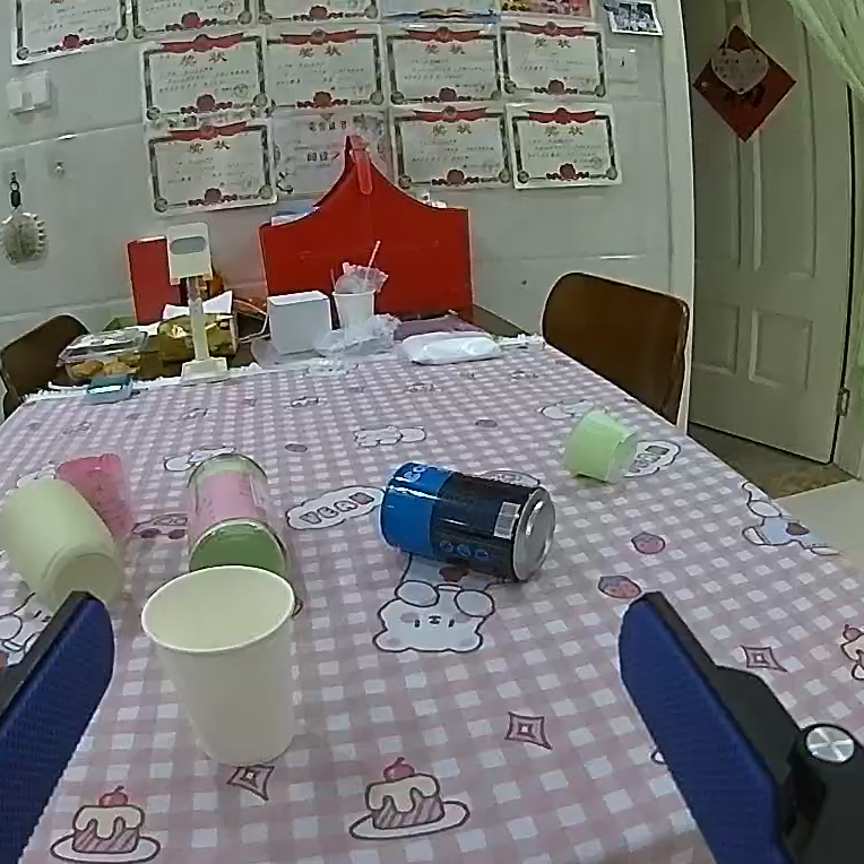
Which sits in front relative to the camera, the white paper cup at (218, 625) or the green cup at (602, 442)? Tell me briefly. The white paper cup, it seems.
What is the longest dimension of the can at (438, 513)? Answer in a sentence. I'd put the can at (438, 513) at 0.121 m.
Determine the physical width of the can at (438, 513). Tell me briefly. Something like 0.059 m.
Checking: how far is the can at (438, 513) from my camera right now? Tell me briefly. 0.469 m.
